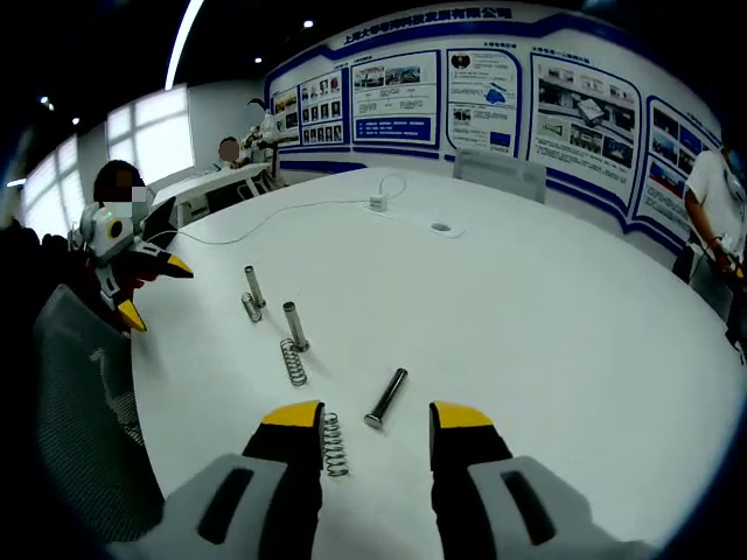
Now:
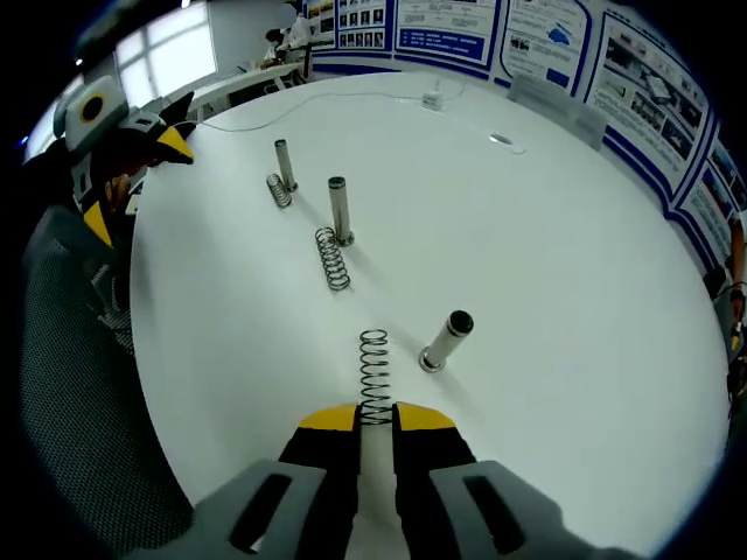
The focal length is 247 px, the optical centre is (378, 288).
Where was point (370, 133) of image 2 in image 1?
[324, 247]
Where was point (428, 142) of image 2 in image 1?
[373, 249]
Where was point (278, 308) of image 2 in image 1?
[256, 400]
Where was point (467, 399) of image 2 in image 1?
[406, 456]
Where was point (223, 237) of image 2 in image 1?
[210, 345]
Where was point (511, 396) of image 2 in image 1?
hidden
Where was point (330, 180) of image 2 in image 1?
[284, 305]
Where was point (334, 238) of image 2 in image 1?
[294, 346]
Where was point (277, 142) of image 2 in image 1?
[246, 268]
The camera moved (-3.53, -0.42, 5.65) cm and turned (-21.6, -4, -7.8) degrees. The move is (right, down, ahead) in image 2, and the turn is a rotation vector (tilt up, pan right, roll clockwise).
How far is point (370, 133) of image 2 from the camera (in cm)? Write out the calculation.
Match in image 1: (324, 247)
Lens distortion: too large to triangulate
Depth ≈ 32.0 cm
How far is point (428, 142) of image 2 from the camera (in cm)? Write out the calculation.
Match in image 1: (373, 249)
Lens distortion: too large to triangulate
Depth ≈ 30.9 cm
